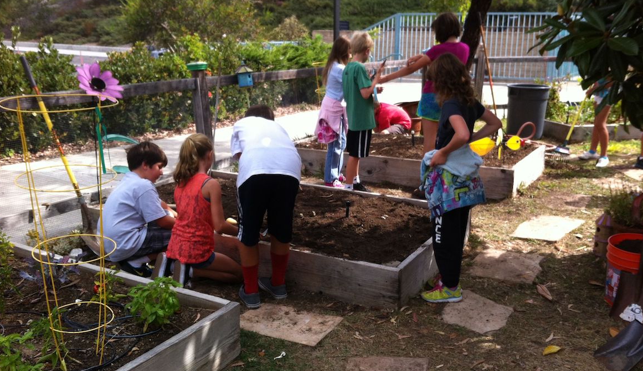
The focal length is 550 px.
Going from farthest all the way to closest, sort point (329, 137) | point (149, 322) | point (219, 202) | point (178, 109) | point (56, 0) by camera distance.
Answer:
1. point (56, 0)
2. point (178, 109)
3. point (329, 137)
4. point (219, 202)
5. point (149, 322)

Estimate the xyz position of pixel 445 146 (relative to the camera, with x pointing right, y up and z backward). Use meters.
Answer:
(0.75, 0.24, -3.34)

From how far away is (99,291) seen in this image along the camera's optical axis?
2.62 meters

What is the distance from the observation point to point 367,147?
531 cm

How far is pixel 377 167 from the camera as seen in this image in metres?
6.19

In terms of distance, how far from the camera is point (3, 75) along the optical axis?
654 cm

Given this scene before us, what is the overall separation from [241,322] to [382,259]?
39.6 inches

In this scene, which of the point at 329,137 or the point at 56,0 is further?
the point at 56,0

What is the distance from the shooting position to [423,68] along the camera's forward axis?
27.5ft

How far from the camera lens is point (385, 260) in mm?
3631

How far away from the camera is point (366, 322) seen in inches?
128

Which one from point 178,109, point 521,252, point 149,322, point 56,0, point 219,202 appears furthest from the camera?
point 56,0

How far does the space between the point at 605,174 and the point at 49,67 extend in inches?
271

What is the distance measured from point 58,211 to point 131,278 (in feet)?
5.14

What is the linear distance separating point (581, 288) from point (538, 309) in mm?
461

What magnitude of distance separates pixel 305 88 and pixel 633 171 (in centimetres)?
552

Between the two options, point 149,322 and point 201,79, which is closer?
point 149,322

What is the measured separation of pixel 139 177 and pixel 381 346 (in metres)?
2.05

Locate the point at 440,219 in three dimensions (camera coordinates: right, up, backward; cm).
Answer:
(73, -21, -338)

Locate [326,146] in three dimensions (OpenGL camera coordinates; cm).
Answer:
(6, 49, -690)

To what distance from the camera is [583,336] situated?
306 centimetres

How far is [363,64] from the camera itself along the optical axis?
17.1 ft

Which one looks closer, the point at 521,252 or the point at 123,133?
the point at 521,252
